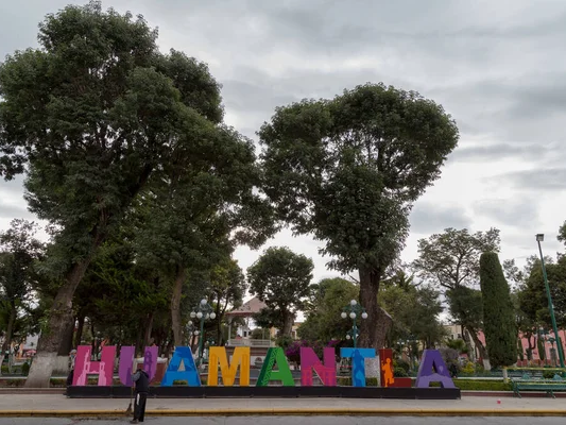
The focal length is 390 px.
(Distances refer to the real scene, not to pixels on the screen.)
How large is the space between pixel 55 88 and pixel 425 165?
1883 cm

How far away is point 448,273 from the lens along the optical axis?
36.3 m

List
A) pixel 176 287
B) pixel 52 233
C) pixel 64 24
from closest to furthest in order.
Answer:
pixel 64 24 → pixel 176 287 → pixel 52 233

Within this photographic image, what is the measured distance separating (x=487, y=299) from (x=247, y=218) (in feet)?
49.0

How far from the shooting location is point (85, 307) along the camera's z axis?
29.3m

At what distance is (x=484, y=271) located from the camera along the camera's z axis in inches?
943

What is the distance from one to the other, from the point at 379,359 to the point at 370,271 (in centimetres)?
563

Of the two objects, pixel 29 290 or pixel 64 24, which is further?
pixel 29 290

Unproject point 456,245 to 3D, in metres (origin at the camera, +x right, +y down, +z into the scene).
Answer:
(15.59, 3.02, 35.67)

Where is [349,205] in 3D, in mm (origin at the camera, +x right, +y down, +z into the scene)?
(3254, -336, 19112)

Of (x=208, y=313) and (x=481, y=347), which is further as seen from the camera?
(x=481, y=347)

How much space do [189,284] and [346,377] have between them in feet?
52.7

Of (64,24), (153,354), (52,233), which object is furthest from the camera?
(52,233)

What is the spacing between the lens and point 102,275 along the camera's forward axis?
89.8 feet

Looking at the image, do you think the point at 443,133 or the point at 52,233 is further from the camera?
the point at 52,233

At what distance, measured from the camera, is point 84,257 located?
17.3 metres

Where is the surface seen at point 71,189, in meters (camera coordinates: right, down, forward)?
(-9.22, -1.00, 16.72)

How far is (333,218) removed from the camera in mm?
19684

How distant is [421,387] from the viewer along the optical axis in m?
14.1

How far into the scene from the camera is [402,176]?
857 inches

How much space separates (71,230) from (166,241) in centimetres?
420

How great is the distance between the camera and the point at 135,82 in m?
16.7

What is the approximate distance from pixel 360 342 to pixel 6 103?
65.6ft
